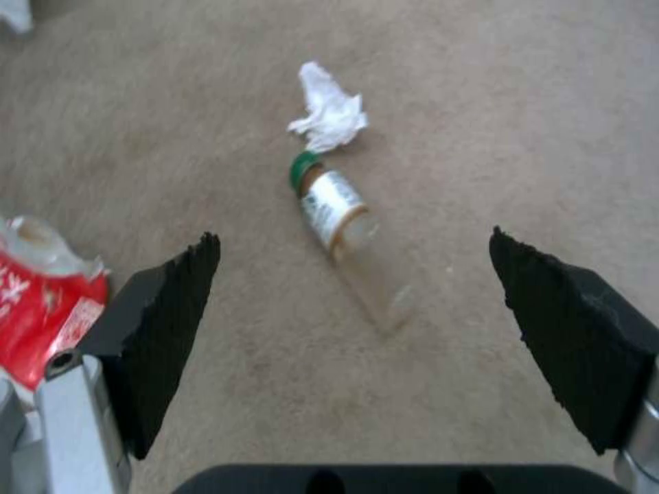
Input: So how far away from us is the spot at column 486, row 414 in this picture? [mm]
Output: 400 millimeters.
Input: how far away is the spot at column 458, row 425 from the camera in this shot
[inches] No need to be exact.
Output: 15 inches.
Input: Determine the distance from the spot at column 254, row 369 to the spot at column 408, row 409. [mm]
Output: 194 millimeters.
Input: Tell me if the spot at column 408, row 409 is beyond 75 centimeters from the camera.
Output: No.
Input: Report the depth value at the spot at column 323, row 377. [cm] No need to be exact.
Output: 42 centimeters.
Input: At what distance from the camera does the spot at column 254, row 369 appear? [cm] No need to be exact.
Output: 42 centimeters.
